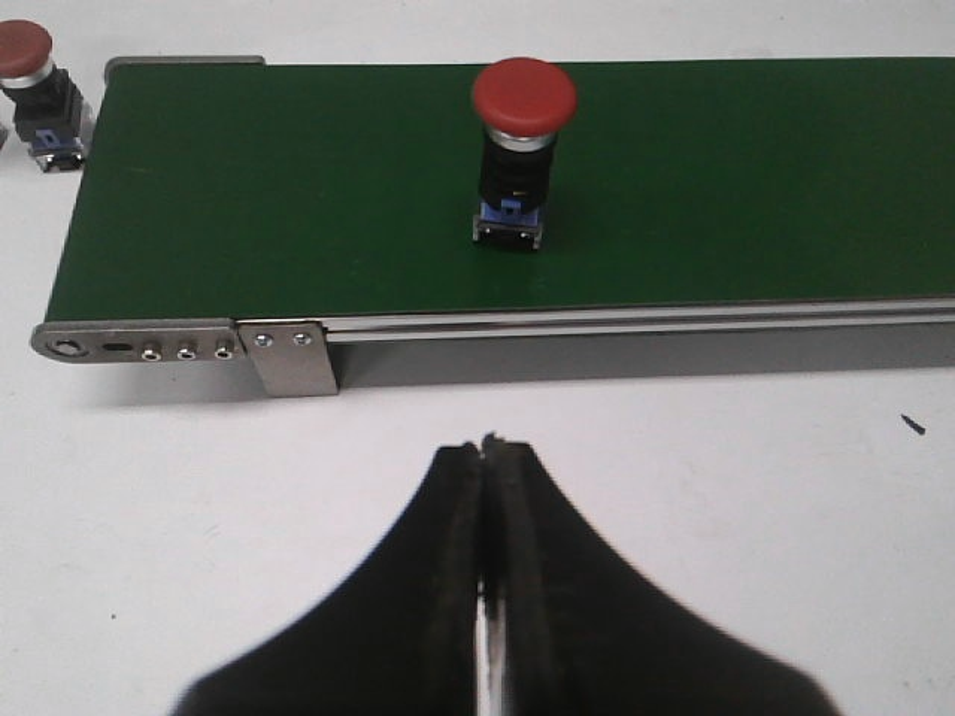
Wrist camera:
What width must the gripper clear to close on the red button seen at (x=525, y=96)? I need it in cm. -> 3.8 centimetres
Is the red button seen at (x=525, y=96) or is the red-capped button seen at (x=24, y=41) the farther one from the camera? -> the red-capped button
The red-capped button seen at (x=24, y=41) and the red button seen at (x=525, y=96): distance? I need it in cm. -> 27.0 centimetres
